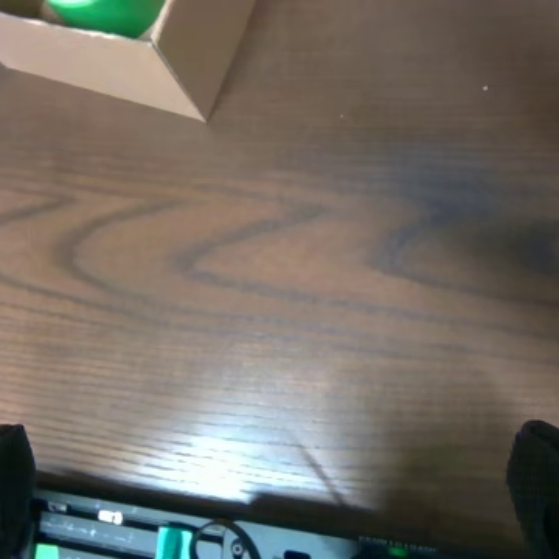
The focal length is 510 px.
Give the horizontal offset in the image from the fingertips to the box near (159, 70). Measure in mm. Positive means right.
-68
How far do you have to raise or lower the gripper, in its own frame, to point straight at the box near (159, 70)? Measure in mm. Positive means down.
-59
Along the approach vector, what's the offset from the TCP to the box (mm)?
259
